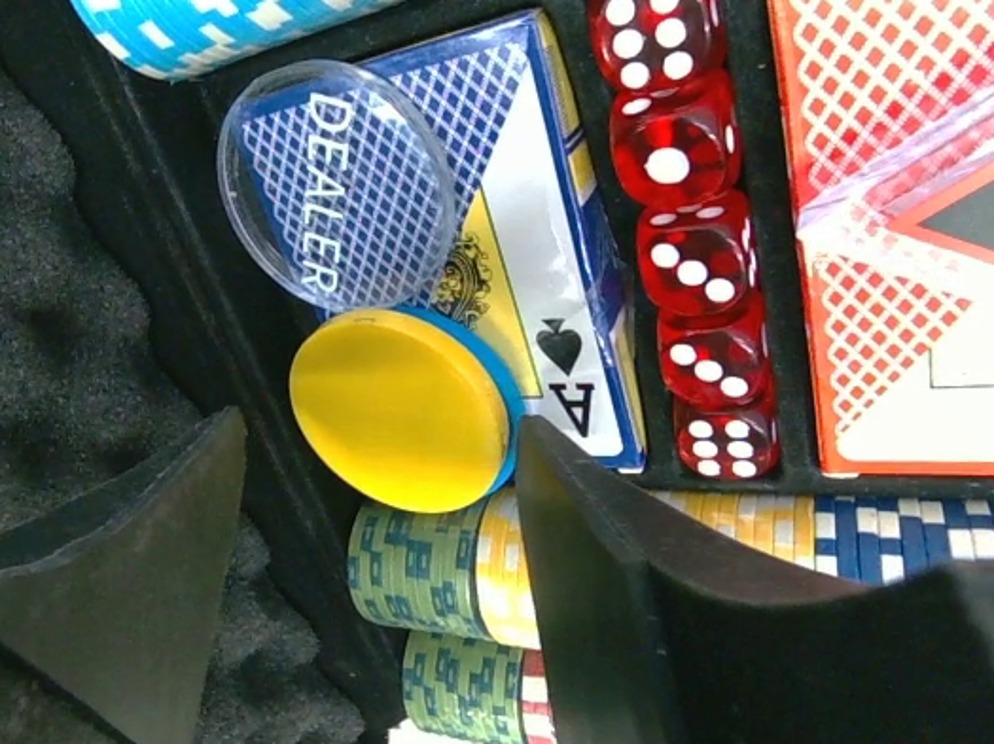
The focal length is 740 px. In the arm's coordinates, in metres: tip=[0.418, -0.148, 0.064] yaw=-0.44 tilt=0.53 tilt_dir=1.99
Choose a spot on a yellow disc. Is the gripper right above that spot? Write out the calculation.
Yellow disc: at (400, 409)
Spot straight below the gripper: (399, 407)
Gap right in the picture ~ 0.000 m
Gap up in the picture ~ -0.001 m
Picture right, in the arm's axes = (cos(yaw), sin(yaw)) = (cos(-0.44), sin(-0.44)) = (0.905, -0.426)
Picture up, in the arm's axes = (-sin(yaw), cos(yaw)) = (0.426, 0.905)
Move = gap right * picture right + gap up * picture up = 0.000 * (0.905, -0.426) + (-0.001) * (0.426, 0.905) = (0.000, -0.001) m
New position = tip + move = (0.418, -0.148) + (0.000, -0.001) = (0.418, -0.149) m
Length of the move = sqrt(0.000**2 + (-0.001)**2) = 0.001 m
Lined up (within 0.02 m)? 0.001 < 0.02, so yes
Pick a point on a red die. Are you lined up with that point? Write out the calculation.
Red die: at (654, 6)
Spot straight below the gripper: (399, 407)
Gap right in the picture ~ 0.038 m
Gap up in the picture ~ 0.079 m
Picture right, in the arm's axes = (cos(yaw), sin(yaw)) = (cos(-0.44), sin(-0.44)) = (0.905, -0.426)
Picture up, in the arm's axes = (-sin(yaw), cos(yaw)) = (0.426, 0.905)
Move = gap right * picture right + gap up * picture up = 0.038 * (0.905, -0.426) + 0.079 * (0.426, 0.905) = (0.068, 0.055) m
New position = tip + move = (0.418, -0.148) + (0.068, 0.055) = (0.486, -0.093) m
Length of the move = sqrt(0.068**2 + 0.055**2) = 0.087 m
Lined up (within 0.02 m)? 0.087 >= 0.02, so no
